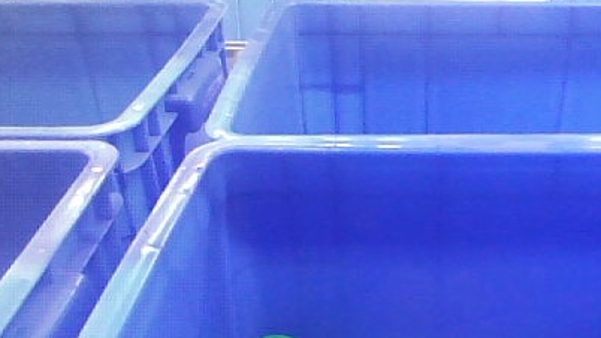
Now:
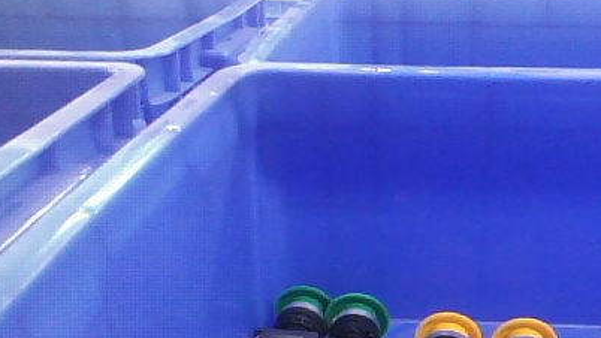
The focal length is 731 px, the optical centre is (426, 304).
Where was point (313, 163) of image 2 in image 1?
[280, 226]
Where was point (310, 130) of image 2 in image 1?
[276, 199]
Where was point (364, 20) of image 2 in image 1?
[320, 33]
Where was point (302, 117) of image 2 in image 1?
[268, 188]
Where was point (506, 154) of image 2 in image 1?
[456, 215]
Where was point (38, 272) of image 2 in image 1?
out of view
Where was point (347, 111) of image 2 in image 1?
[310, 182]
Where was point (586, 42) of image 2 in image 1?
[536, 51]
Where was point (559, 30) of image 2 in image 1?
[510, 40]
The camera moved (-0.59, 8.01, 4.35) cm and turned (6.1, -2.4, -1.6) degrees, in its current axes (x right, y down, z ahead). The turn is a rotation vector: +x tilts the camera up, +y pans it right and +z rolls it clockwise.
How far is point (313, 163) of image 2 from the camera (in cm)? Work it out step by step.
Same point in image 1: (280, 226)
Lens distortion: small
With the camera's turn undone = (280, 226) rotated by (-6.1, 2.4, 1.6) degrees = (314, 301)
Parallax in y = 301 - 163 = 138 px
Pixels from centre = 301 - 304 = -3 px
Depth = (focal length · move down - pixels from centre · move ahead) / parallax = (731 · 8.01 - (-3) · 4.35) / 138 = (5855.31 - (-13.05)) / 138 = 5868.36 / 138 = 42.5 cm
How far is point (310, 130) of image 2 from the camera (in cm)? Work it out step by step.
Same point in image 1: (276, 199)
Lens distortion: small
With the camera's turn undone = (276, 199) rotated by (-6.1, 2.4, 1.6) degrees = (311, 274)
Parallax in y = 274 - 130 = 144 px
Pixels from centre = 274 - 304 = -30 px
Depth = (focal length · move down - pixels from centre · move ahead) / parallax = (731 · 8.01 - (-30) · 4.35) / 144 = (5855.31 - (-130.5)) / 144 = 5985.81 / 144 = 41.6 cm
